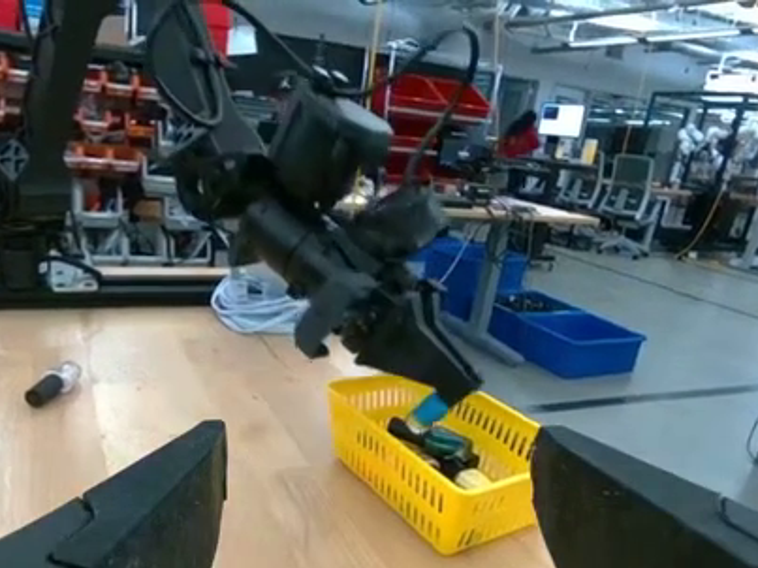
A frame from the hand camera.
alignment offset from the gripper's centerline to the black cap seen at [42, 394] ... 22.3 centimetres to the left / 14.8 centimetres down
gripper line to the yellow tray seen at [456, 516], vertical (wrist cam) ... 15.7 centimetres down
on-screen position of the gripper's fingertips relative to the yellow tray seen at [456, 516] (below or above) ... above
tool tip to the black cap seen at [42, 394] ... 42.6 centimetres
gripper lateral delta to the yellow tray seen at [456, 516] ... 6.8 centimetres to the right
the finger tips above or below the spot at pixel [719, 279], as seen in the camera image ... below
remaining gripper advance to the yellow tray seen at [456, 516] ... 19.1 centimetres
